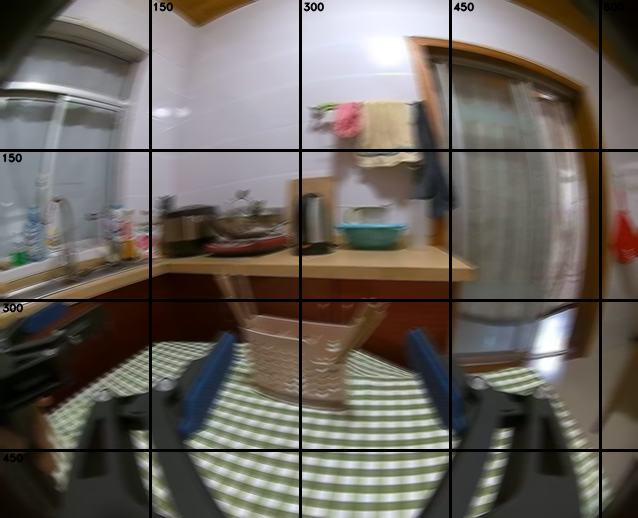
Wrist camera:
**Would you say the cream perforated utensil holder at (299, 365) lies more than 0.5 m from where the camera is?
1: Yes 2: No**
2

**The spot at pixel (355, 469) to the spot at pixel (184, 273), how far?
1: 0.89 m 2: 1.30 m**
1

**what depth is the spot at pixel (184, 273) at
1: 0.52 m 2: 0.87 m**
2

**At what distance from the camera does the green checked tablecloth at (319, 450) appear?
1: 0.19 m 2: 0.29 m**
2

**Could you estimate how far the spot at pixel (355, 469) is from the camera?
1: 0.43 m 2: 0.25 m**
2

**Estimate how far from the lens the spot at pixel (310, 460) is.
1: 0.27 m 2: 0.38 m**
1

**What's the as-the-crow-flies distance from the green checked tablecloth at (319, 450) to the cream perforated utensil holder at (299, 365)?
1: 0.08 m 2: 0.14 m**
2

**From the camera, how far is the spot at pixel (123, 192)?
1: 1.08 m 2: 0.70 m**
1

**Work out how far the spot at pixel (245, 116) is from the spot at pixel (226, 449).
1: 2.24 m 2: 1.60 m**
2

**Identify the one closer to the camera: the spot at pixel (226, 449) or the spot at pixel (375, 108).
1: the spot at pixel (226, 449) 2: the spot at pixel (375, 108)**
1

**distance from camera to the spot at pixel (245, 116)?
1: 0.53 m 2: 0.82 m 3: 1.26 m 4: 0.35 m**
3

